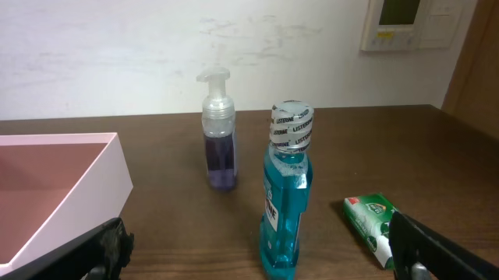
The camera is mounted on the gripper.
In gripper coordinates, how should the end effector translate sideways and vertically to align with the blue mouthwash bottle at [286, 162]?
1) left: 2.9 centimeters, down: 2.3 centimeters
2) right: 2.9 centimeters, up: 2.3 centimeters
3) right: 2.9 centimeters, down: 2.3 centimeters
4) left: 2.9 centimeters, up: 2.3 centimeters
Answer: 3)
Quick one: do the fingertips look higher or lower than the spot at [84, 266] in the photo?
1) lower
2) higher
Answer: 2)
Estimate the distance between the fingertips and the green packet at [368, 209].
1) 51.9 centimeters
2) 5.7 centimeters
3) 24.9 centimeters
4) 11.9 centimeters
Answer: 3)
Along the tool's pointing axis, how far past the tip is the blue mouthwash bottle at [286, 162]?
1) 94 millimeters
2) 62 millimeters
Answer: 1)
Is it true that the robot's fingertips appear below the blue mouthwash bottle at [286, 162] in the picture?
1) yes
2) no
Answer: 1)
